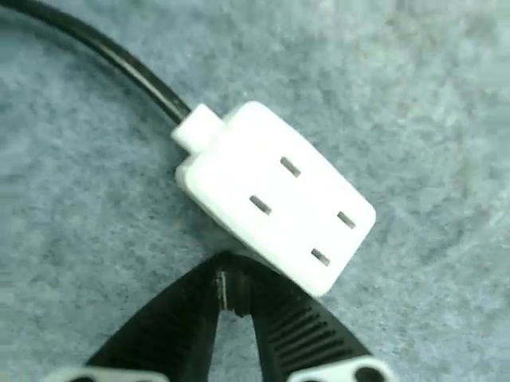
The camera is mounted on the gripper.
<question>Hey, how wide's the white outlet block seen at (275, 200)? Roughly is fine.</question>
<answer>3 centimeters</answer>
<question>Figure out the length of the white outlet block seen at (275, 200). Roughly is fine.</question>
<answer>5 centimeters</answer>
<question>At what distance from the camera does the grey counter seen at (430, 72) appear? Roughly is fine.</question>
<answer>10 centimeters</answer>
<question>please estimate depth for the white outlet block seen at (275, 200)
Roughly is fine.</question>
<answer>8 centimeters</answer>
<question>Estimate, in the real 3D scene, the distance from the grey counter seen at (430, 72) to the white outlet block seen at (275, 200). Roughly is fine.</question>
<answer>6 centimeters</answer>
